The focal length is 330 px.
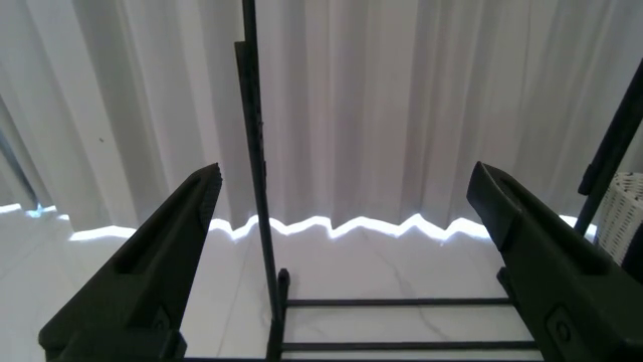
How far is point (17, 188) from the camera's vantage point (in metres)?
1.289

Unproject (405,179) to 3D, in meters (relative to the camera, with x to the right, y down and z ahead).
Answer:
(0.295, -0.009, 1.109)

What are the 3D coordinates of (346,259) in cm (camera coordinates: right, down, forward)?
(9.4, 26.6, 111.8)

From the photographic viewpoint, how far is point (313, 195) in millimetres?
1145

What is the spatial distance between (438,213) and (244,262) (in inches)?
27.58

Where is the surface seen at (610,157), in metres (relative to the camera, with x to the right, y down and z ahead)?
(0.576, -0.049, 0.637)

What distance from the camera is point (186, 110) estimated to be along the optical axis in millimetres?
1005

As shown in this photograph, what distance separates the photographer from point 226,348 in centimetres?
84.9

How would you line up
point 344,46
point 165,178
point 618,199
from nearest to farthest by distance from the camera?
1. point 618,199
2. point 344,46
3. point 165,178

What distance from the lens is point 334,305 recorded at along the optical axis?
96.5cm

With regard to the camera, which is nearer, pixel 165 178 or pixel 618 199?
pixel 618 199

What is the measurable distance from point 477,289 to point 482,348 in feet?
0.686

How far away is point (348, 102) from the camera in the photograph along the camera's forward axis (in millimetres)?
1000

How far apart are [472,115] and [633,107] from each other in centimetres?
43.4

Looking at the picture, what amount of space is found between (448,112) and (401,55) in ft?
0.763

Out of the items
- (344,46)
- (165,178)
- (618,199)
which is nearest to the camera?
(618,199)

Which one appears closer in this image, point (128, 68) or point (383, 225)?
point (128, 68)

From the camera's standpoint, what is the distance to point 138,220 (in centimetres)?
119.4

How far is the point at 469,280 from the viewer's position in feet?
3.426

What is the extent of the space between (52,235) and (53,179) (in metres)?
0.271

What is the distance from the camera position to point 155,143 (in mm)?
1057

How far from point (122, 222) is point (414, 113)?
1.092m

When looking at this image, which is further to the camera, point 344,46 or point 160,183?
point 160,183
